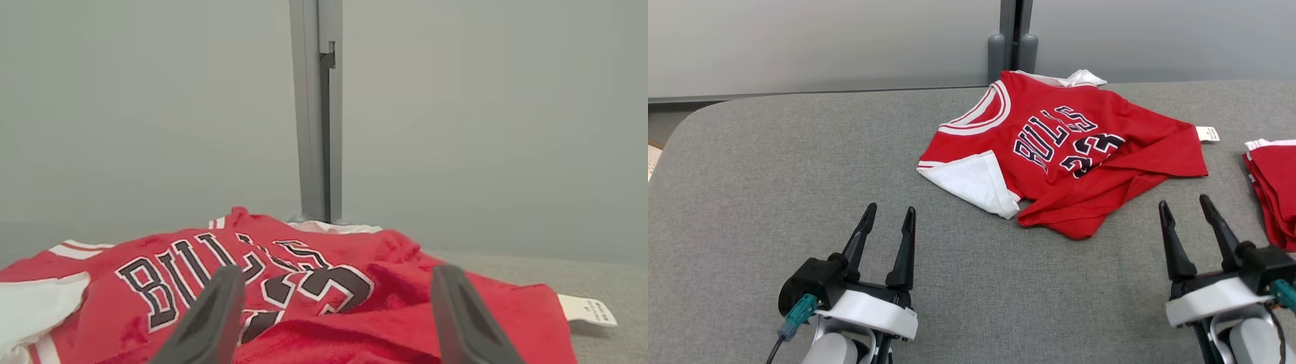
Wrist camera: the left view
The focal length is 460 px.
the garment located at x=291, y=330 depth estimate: 240 millimetres.
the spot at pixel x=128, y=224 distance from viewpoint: 802 millimetres.
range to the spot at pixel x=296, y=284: 274 millimetres.
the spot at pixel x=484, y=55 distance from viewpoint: 608 millimetres.
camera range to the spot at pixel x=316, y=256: 328 millimetres.
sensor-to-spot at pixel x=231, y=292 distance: 93 millimetres.
